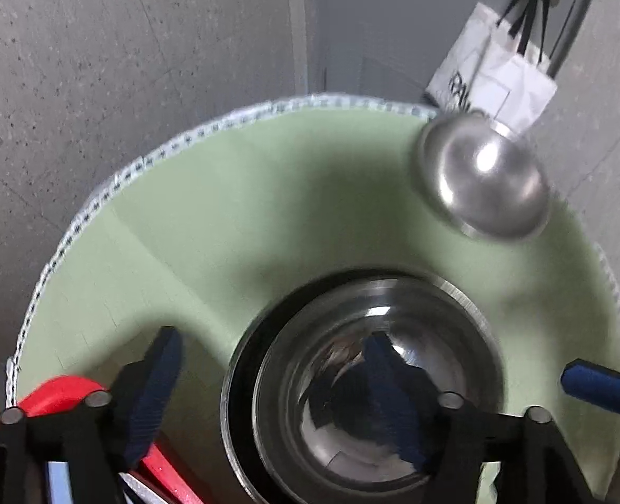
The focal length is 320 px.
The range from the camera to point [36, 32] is 37.0 centimeters.
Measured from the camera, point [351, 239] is 24.3 centimeters away.
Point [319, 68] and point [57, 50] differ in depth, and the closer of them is point [57, 50].
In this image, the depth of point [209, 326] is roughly 21.4 centimeters.
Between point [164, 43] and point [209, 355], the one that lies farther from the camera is point [164, 43].
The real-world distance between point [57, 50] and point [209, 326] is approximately 72.0 centimeters.
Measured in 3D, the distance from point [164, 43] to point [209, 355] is 88.4 centimeters.
